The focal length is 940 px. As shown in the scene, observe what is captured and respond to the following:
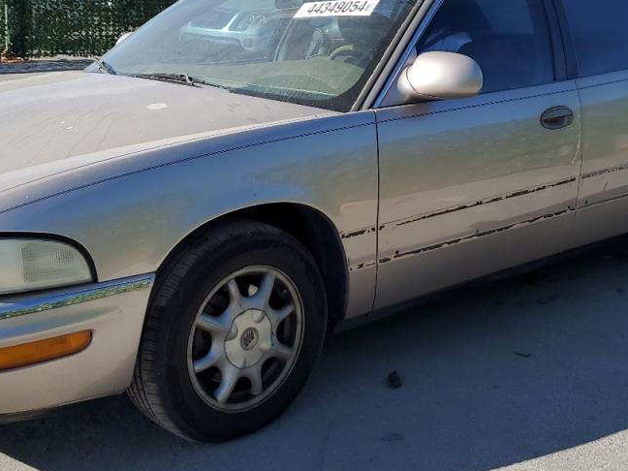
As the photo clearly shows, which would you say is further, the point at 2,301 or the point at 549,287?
the point at 549,287

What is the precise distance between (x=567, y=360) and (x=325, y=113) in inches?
60.0

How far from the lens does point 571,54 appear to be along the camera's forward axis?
4232mm

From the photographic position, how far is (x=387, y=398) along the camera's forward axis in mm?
3541

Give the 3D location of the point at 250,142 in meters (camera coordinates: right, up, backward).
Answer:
(-0.21, 0.30, -3.05)

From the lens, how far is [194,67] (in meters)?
3.89

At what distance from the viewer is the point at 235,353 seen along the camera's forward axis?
122 inches

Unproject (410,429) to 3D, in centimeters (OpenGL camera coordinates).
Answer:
(33, -68, -332)

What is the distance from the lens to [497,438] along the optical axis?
3280mm

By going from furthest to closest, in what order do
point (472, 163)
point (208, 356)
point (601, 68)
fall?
1. point (601, 68)
2. point (472, 163)
3. point (208, 356)

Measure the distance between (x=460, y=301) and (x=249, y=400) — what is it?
5.59ft

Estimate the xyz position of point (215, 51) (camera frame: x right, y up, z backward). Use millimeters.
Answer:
(-415, 775, -3947)

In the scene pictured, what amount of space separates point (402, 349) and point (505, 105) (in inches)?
43.4

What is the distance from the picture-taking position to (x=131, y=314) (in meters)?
2.75

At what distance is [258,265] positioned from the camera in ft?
10.0

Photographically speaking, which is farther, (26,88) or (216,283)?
(26,88)

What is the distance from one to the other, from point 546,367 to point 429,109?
1183 millimetres

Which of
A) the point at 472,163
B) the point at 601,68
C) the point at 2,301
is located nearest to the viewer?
the point at 2,301

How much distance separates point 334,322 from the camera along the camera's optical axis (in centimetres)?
351

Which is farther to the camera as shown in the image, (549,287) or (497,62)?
(549,287)

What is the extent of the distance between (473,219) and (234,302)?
3.83 feet

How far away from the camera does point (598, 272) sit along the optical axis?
5137 millimetres

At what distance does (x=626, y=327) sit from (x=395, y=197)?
1560mm
